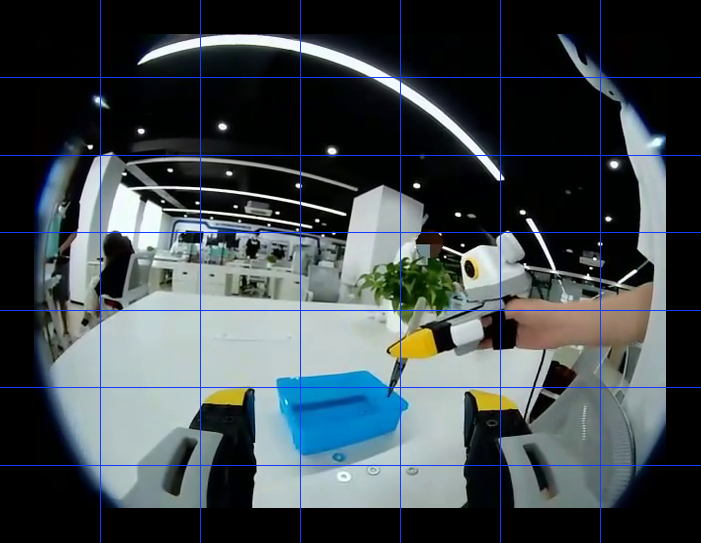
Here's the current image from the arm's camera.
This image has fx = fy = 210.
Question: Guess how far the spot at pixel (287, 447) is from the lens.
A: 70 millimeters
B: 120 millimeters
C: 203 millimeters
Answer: C

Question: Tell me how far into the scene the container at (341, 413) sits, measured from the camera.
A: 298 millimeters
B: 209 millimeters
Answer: A

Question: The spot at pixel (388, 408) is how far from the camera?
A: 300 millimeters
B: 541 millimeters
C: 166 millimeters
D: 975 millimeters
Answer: A

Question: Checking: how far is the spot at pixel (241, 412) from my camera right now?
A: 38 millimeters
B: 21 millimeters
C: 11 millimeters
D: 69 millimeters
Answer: D

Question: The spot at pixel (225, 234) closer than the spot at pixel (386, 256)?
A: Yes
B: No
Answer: B

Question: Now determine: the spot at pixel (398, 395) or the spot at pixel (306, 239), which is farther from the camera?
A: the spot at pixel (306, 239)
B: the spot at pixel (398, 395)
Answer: A

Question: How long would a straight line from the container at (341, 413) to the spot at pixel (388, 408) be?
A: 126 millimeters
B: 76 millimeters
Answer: B

